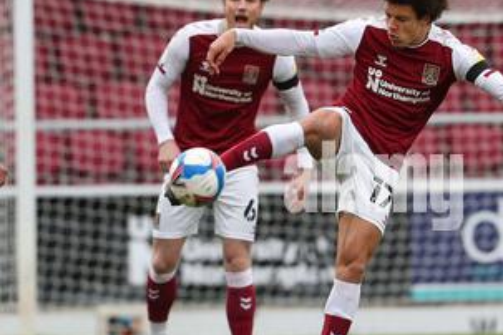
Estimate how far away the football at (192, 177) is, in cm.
732.4
